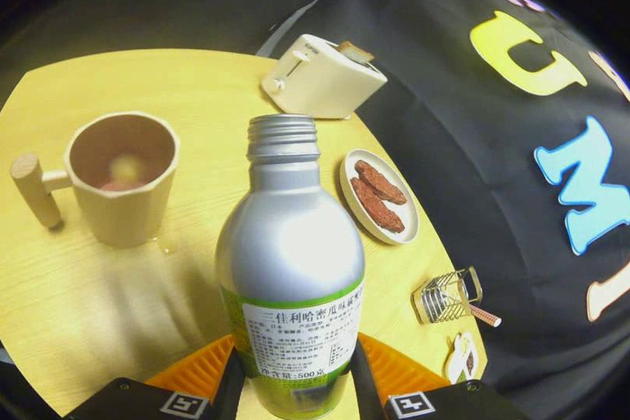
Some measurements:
**Please check if the bottle's width goes beyond 10 cm. Reply YES or NO.**
NO

